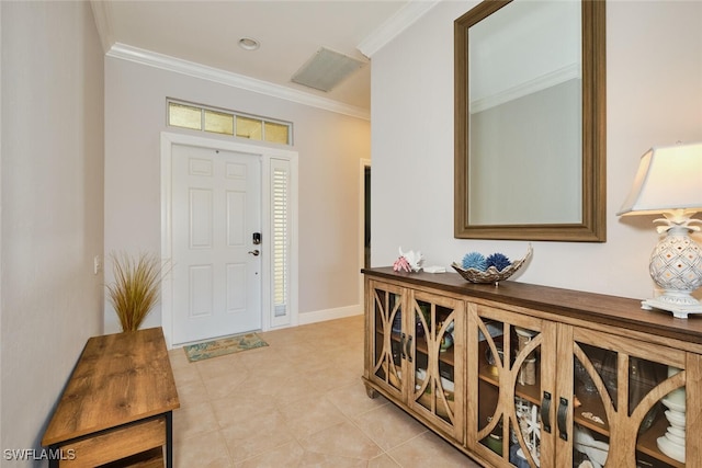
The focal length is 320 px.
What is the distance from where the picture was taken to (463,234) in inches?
78.6

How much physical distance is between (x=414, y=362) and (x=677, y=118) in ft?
5.15

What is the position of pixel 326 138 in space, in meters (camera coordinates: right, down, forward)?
(-0.31, -1.19, 3.98)

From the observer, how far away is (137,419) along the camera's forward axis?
1.16 metres

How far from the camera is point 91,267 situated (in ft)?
6.90

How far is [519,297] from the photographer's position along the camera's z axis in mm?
1307

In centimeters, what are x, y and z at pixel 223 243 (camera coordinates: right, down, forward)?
(-135, 10, 338)

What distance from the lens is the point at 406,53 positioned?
8.04 ft

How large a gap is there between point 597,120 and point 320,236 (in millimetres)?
2998

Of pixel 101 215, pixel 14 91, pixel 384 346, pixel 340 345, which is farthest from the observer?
pixel 340 345

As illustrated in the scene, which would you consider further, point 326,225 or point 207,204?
point 326,225

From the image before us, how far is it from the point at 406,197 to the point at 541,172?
3.24 ft

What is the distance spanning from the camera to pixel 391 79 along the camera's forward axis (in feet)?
8.52

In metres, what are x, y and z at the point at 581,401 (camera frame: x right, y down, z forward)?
(0.83, 0.60, 1.14)

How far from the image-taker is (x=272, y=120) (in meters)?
3.63

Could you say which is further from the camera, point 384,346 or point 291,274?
point 291,274

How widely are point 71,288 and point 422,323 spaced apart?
1.77 metres

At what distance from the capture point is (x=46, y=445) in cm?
102

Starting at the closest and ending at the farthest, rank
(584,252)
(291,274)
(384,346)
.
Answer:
1. (584,252)
2. (384,346)
3. (291,274)

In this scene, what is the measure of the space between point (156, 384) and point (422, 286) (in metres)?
1.33

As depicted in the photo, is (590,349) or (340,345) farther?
(340,345)

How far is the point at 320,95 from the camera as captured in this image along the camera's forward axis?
3.80 metres

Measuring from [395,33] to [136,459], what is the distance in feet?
10.1
